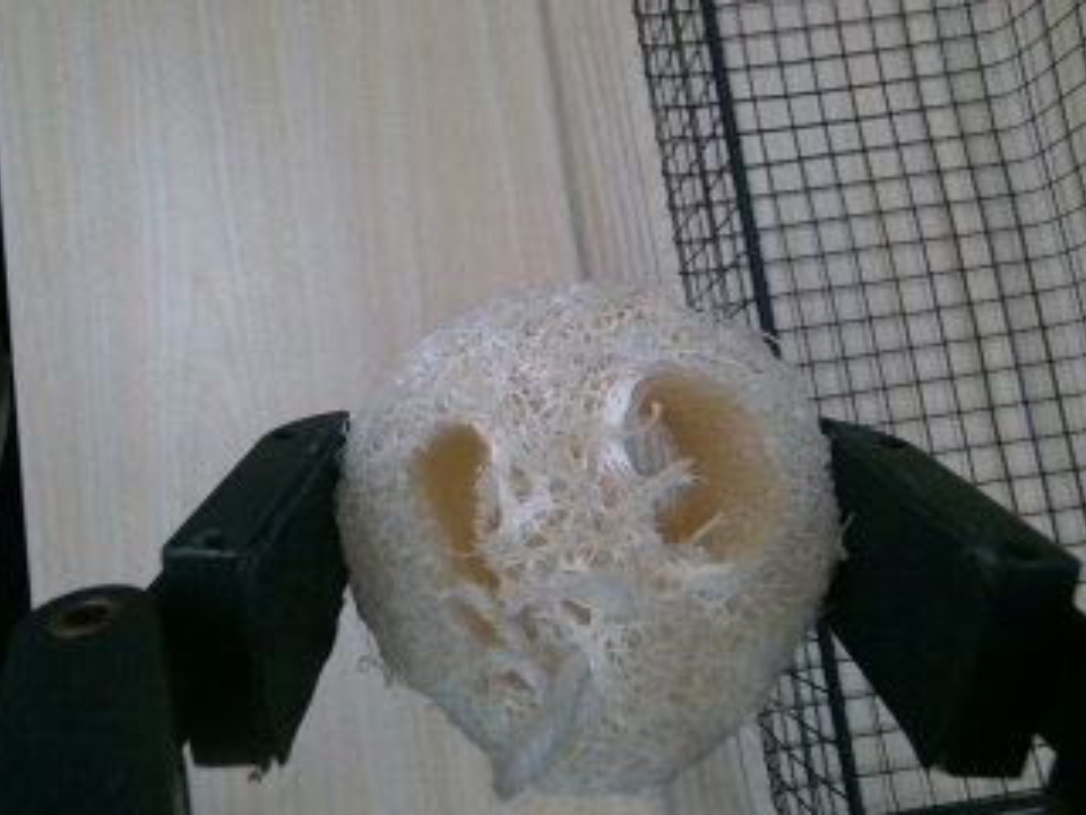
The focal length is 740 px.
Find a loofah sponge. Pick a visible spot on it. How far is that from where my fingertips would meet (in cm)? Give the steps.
Where the fingertips would meet: at (562, 450), depth ≈ 11.2 cm
Loofah sponge: at (588, 500), depth ≈ 7.9 cm
Forward = object depth − fingertip depth = 7.9 − 11.2 = -3.3 cm
Right of the fingertips ≈ 0.0 cm
Down from the fingertips ≈ 0.3 cm
Distance = √(forward² + right² + down²) = √((-3.3)² + 0.0² + 0.3²) = 3.3 cm
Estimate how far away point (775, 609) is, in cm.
8.0
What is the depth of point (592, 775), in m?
0.078
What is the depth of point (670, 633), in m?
0.077
